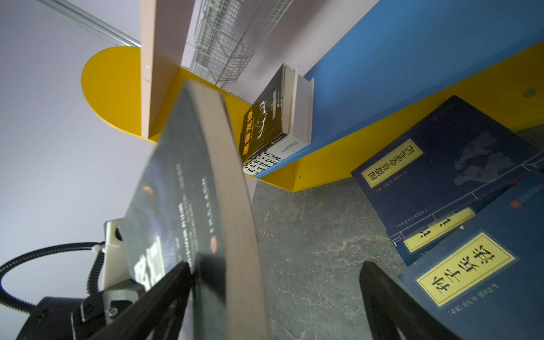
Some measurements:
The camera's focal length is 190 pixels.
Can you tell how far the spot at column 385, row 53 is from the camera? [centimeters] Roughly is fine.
~26 cm
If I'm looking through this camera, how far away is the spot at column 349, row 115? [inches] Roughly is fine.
~11 in
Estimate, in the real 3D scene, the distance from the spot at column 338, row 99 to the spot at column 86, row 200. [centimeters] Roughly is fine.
~79 cm
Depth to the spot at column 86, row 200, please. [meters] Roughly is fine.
~0.61 m
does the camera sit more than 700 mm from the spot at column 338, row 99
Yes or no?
no
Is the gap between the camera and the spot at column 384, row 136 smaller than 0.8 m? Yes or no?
yes
